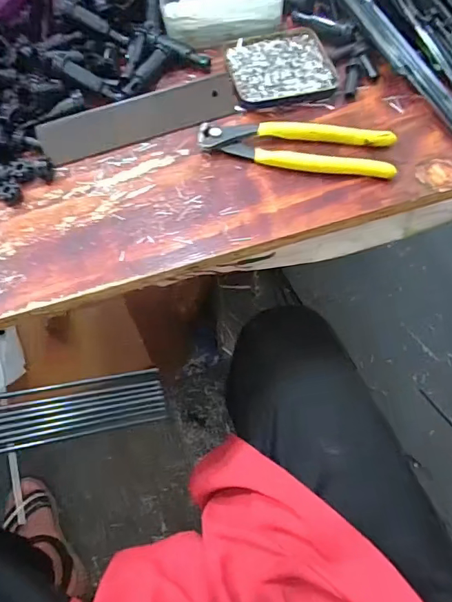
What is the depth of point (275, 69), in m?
0.45
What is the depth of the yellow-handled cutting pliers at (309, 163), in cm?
40.9
